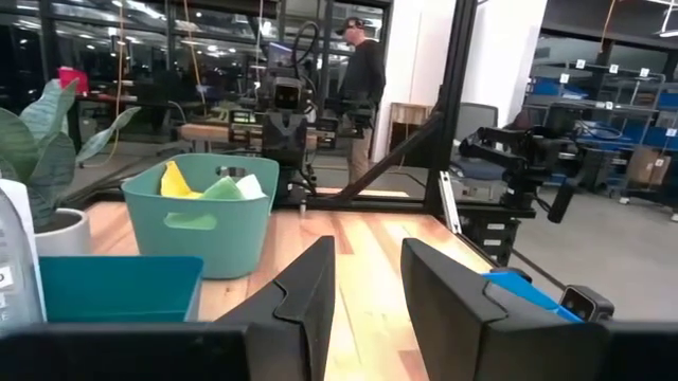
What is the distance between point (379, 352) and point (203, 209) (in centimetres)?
26.3

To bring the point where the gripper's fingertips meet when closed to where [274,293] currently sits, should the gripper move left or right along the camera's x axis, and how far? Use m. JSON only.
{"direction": "left", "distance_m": 0.023}

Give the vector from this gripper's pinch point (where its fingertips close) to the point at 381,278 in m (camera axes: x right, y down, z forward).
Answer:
(0.050, 0.108, 0.401)

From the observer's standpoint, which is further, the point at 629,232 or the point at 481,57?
the point at 481,57

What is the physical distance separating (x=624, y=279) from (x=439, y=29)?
3676mm

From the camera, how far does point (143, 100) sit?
4.10 meters

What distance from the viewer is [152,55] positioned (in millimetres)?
4043

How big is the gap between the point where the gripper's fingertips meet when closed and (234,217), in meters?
0.35

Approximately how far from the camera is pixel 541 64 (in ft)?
13.99

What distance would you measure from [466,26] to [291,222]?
0.54 metres

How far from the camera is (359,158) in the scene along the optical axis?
11.842ft

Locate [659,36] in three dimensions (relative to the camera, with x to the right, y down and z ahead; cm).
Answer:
(395.5, -195.7, 423.0)

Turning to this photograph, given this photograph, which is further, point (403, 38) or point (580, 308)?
point (403, 38)

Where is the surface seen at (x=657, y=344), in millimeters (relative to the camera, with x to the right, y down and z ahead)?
(33, 16, 35)

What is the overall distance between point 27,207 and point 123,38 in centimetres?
465.2

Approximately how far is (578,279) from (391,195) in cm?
213.6

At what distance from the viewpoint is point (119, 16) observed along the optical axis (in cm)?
390.1

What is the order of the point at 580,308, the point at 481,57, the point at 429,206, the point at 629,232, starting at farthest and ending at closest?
the point at 481,57 → the point at 629,232 → the point at 429,206 → the point at 580,308

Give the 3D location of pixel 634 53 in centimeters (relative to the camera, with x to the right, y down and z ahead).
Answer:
(368.3, -176.7, 426.9)

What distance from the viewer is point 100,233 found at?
1.836 ft

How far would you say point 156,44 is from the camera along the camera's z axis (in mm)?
4032

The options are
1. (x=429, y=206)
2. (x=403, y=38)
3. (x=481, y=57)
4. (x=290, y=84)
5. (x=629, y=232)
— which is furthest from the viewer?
(x=403, y=38)

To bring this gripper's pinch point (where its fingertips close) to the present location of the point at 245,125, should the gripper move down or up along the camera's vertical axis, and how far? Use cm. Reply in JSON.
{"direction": "up", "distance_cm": 13.9}

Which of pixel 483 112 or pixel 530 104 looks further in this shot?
pixel 530 104

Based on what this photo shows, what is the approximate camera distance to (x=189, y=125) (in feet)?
6.45

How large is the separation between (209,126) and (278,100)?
5.138 feet

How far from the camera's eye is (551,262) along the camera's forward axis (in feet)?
8.38
